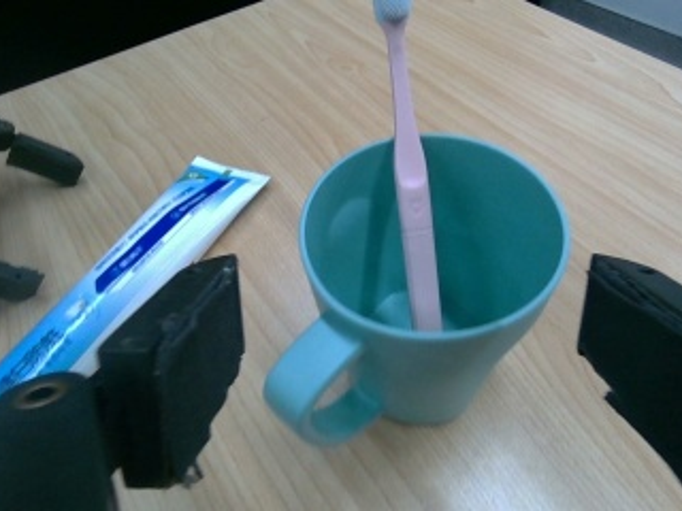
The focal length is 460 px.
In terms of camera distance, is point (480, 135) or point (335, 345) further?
point (480, 135)

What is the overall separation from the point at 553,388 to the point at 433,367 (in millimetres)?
104

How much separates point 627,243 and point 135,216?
302 millimetres

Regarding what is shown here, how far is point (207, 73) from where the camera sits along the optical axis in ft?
1.330

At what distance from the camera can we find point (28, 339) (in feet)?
0.716

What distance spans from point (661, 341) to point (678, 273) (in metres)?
0.215

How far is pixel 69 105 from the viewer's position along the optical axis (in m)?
0.396

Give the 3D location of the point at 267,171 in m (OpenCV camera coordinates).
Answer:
(-0.050, -0.058, 0.321)

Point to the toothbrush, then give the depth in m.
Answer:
(408, 160), 0.168 m

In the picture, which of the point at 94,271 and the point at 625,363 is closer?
the point at 625,363

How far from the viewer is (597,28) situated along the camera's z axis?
1485 mm

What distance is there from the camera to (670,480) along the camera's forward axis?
7.14 inches

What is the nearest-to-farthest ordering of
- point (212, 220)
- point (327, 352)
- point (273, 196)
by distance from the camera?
1. point (327, 352)
2. point (212, 220)
3. point (273, 196)

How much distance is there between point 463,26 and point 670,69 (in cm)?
17.5

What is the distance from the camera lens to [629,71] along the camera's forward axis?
353mm

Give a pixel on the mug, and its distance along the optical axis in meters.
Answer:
(455, 360), 0.136 meters

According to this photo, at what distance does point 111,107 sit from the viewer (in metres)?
0.388

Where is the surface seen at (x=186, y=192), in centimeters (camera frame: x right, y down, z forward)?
(-9.4, -3.9, 29.1)

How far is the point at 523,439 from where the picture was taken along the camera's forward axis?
0.650 ft
